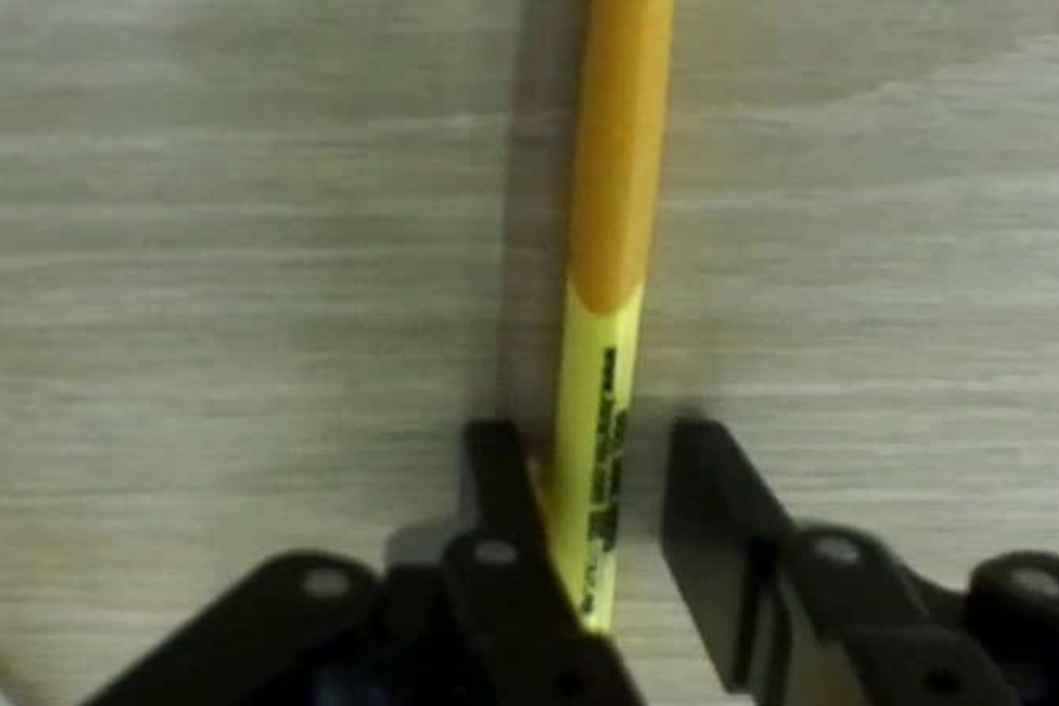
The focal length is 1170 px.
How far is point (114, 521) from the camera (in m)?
0.171
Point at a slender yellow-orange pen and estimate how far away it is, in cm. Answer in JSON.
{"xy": [620, 190], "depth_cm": 14.8}
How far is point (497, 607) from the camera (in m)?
0.117
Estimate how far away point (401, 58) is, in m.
0.149
